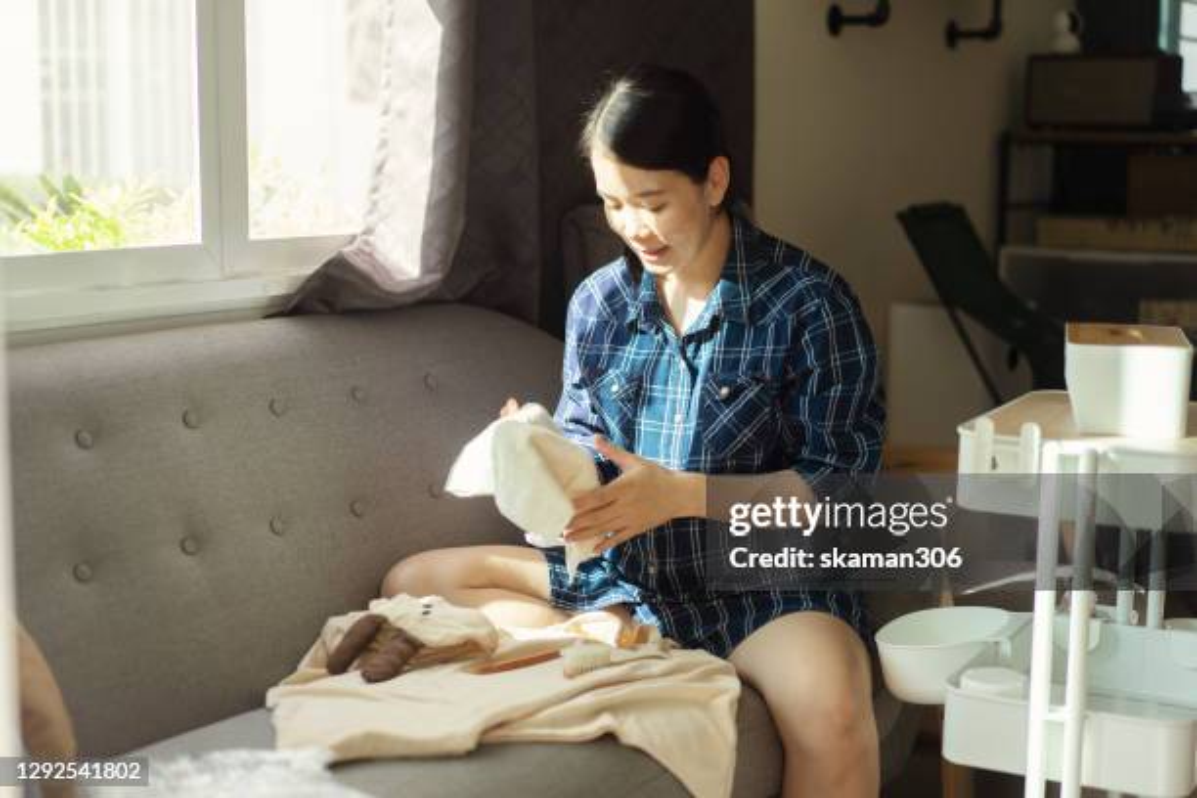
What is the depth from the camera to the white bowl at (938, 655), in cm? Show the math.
Edge pixels: (876, 634), (1003, 634)
Actual span across the line of sight ≈ 14.8 cm
Span in the image = 1003 - 876 = 127 px
Focal length ≈ 1650 px
Distance = focal length · actual span / span in the image = 1650 · 14.8 / 127 = 192.3 cm
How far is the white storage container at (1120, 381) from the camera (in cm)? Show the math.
Edge pixels: (1064, 379), (1191, 379)
Actual span across the line of sight ≈ 13.3 cm
Span in the image = 1191 - 1064 = 127 px
Distance = focal length · actual span / span in the image = 1650 · 13.3 / 127 = 172.8 cm
